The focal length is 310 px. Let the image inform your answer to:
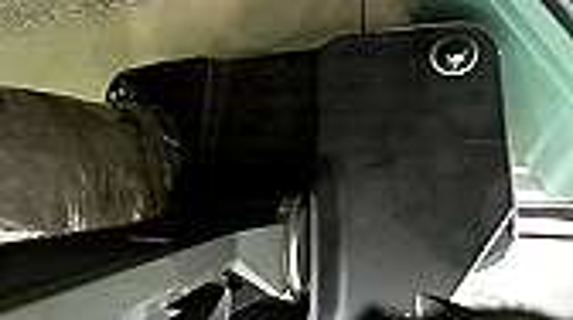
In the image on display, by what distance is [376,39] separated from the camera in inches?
17.01

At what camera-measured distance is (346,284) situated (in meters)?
0.39

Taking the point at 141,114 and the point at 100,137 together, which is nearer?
the point at 100,137

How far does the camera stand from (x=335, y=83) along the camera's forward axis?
1.434 ft

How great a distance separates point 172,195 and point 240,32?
504 mm

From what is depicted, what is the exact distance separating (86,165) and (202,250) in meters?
0.21

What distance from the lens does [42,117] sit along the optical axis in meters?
0.32

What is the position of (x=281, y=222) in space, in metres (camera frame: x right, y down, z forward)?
(-0.005, 0.070, 0.337)

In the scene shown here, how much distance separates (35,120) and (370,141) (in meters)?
0.38

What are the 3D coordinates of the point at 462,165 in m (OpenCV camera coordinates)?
(0.217, 0.007, 0.378)

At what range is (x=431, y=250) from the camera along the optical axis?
0.37m

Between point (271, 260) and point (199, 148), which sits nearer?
point (271, 260)

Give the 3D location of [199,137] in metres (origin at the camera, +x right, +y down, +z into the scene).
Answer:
(-0.139, -0.035, 0.499)

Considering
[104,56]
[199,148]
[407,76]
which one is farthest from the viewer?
[104,56]

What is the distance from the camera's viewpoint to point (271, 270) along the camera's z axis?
299 mm

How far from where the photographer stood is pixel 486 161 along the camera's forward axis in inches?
14.60

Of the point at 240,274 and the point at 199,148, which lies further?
the point at 199,148

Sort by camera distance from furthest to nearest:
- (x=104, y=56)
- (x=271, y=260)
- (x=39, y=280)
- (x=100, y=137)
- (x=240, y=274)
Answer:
(x=104, y=56) > (x=100, y=137) > (x=271, y=260) > (x=240, y=274) > (x=39, y=280)

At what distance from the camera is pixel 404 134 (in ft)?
1.32

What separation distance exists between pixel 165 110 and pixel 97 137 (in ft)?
0.52

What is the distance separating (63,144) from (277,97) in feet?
0.94

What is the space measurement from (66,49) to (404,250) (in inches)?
43.36

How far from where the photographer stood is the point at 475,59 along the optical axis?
388 millimetres
